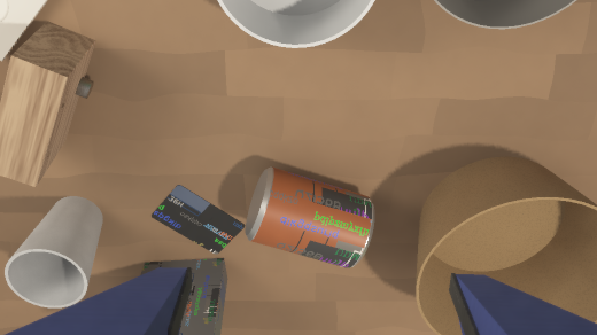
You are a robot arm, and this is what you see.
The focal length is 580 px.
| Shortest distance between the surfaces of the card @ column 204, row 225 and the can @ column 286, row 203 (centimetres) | 3 |
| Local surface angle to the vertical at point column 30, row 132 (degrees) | 90 |
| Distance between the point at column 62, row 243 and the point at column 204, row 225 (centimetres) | 15 |
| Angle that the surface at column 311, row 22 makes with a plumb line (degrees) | 1 |
